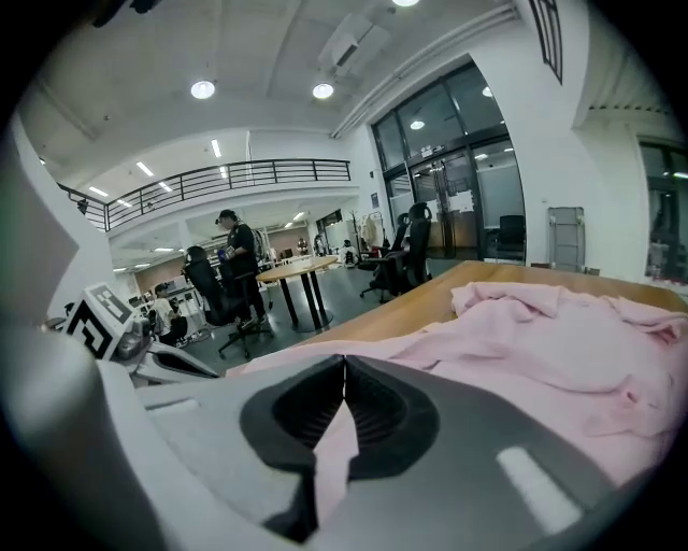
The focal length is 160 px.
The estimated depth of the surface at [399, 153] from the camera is 3.88 m.
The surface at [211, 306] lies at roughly 1.33 m from the camera.
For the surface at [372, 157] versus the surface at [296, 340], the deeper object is the surface at [372, 157].
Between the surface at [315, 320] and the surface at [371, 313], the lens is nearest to the surface at [371, 313].
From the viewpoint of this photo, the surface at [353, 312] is 2.11 m away.
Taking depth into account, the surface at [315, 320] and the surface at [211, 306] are 1.13 m apart.
